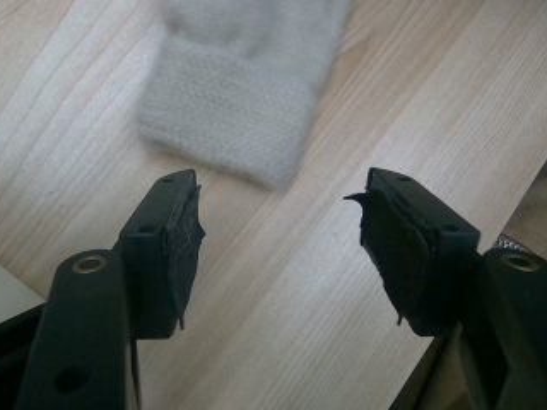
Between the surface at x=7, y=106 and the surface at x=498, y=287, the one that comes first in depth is the surface at x=498, y=287.
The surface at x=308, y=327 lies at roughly 7.1 inches from the camera.
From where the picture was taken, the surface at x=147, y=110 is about 6.5 inches away.
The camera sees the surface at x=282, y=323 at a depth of 7.0 inches.
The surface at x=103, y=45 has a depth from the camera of 6.9 inches.
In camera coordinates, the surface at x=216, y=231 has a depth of 7.0 inches.
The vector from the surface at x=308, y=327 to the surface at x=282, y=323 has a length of 0.5 inches.
